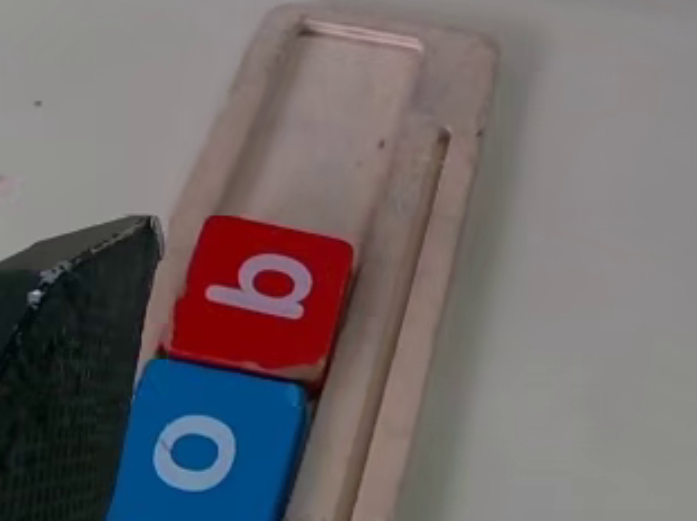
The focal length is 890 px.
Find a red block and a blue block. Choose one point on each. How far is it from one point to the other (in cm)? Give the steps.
Red block: pixel (261, 302), depth ≈ 16.9 cm
Blue block: pixel (216, 436), depth ≈ 15.5 cm
Offset across the image ≈ 2.3 cm
Depth offset = 16.9 − 15.5 = 1.4 cm
Straight-line distance = √(offset across the image² + depth offset²) = √(2.3² + 1.4²) = 2.7 cm
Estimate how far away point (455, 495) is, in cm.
16.3
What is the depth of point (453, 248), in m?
0.185
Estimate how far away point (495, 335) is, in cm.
18.0
